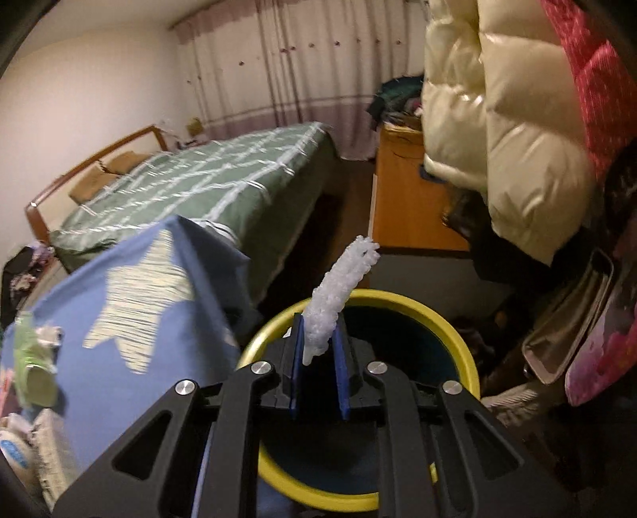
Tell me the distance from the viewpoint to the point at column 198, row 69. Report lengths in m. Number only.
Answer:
2.213
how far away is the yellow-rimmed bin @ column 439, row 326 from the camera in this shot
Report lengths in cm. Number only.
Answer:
22.7
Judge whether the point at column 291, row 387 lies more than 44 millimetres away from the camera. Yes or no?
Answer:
Yes.
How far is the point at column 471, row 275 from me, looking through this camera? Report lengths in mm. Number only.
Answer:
503
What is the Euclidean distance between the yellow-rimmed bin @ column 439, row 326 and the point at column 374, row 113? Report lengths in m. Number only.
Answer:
2.116
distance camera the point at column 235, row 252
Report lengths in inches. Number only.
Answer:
19.1
